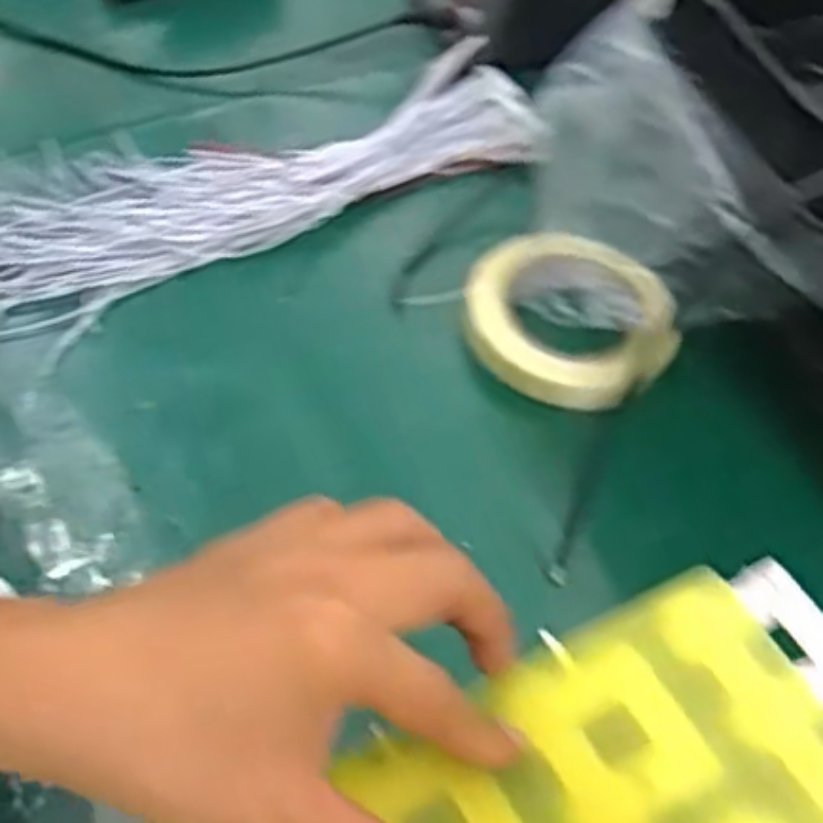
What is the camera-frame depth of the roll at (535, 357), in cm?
62.6
